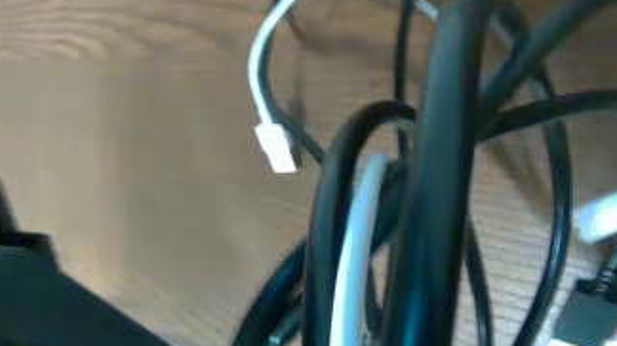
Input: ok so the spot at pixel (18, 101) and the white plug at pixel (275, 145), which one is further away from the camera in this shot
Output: spot at pixel (18, 101)
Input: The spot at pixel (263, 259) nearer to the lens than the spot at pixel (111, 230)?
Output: Yes
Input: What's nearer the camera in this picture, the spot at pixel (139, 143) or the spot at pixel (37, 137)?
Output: spot at pixel (139, 143)
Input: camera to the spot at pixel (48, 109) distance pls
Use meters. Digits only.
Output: 0.593
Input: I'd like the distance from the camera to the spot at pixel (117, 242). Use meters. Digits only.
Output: 0.477
